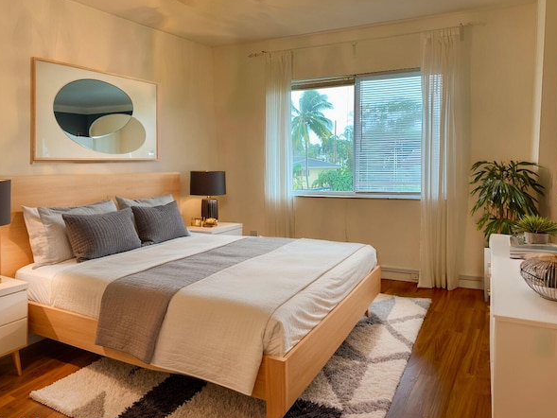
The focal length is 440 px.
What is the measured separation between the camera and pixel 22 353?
2.98 metres

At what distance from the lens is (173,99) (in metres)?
4.75

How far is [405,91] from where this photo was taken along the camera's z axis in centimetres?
453

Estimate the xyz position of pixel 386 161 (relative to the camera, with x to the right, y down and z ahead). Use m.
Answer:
(1.16, -0.51, 4.68)

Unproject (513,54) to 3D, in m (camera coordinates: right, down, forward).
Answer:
(2.16, -1.42, 4.00)

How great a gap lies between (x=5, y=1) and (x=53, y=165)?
3.91ft

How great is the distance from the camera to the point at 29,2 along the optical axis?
3.30 meters

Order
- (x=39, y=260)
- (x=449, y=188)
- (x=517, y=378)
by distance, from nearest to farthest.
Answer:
(x=517, y=378)
(x=39, y=260)
(x=449, y=188)

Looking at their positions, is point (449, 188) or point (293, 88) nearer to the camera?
point (449, 188)

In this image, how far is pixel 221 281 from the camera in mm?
2431

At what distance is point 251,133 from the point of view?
5.32 meters

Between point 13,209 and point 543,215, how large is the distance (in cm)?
410

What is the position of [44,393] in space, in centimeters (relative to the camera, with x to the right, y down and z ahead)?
(-129, 102, 240)

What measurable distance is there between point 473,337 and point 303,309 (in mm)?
1666

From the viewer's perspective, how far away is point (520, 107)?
4.01 m

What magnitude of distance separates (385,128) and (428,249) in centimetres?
135

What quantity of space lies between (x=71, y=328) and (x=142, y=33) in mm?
2978

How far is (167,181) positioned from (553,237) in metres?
3.45

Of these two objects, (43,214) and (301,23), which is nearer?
(43,214)

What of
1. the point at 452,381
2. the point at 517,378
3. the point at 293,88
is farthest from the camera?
the point at 293,88

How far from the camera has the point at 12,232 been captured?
3057mm

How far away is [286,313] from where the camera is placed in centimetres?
203

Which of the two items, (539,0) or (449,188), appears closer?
(539,0)
